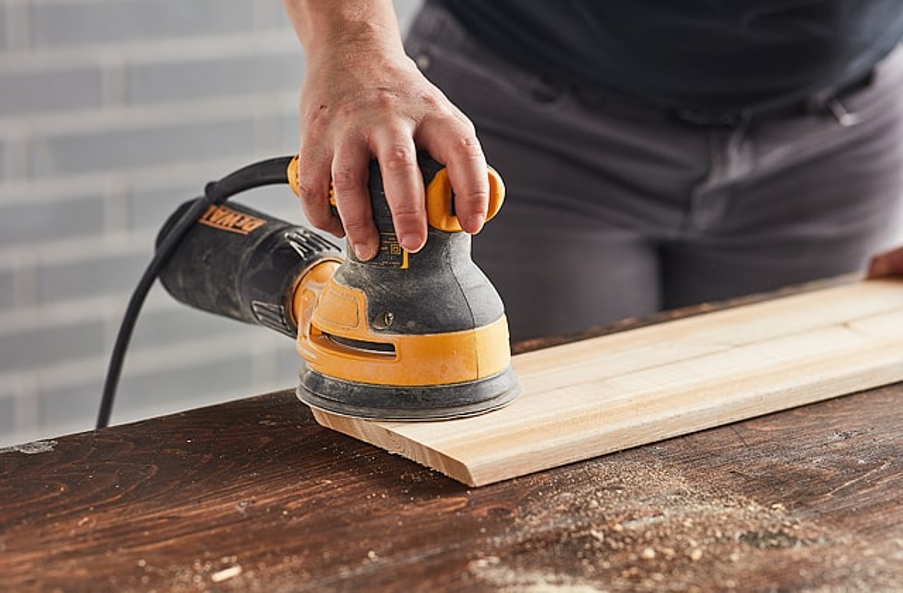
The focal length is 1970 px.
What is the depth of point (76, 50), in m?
1.777
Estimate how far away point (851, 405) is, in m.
1.174
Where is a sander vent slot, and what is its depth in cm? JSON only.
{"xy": [363, 345], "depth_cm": 109.4}
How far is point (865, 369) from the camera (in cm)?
119.5
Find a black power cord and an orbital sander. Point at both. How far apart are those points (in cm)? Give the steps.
Black power cord: pixel (167, 250), depth ≈ 122.5 cm
Orbital sander: pixel (352, 300), depth ≈ 108.8 cm
Offset in the image plane ≈ 12.6 cm
Depth offset = 122.5 − 108.8 = 13.7 cm
Distance = √(offset in the image plane² + depth offset²) = √(12.6² + 13.7²) = 18.6 cm
